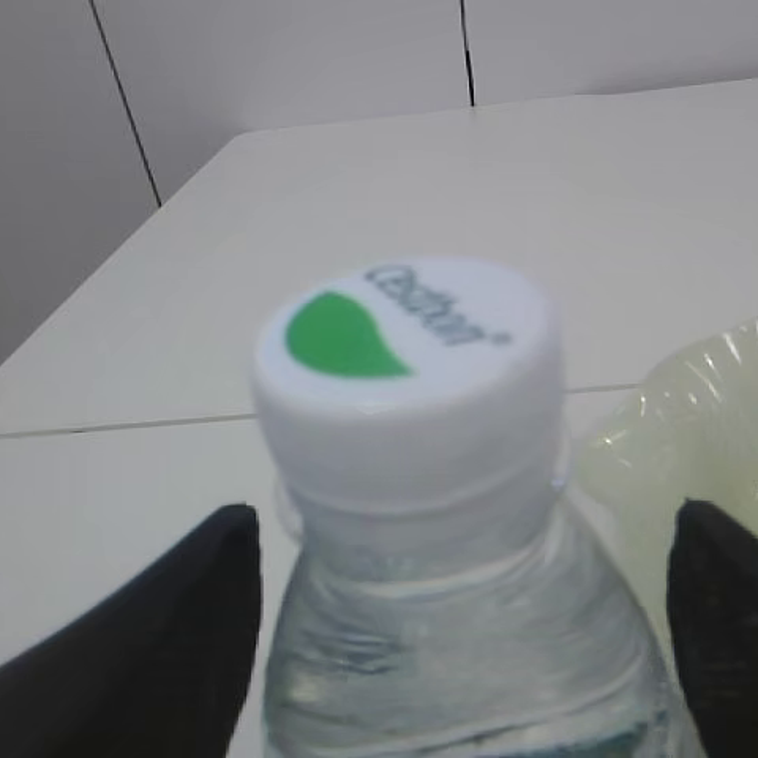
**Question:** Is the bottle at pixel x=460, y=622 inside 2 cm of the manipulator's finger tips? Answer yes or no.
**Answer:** no

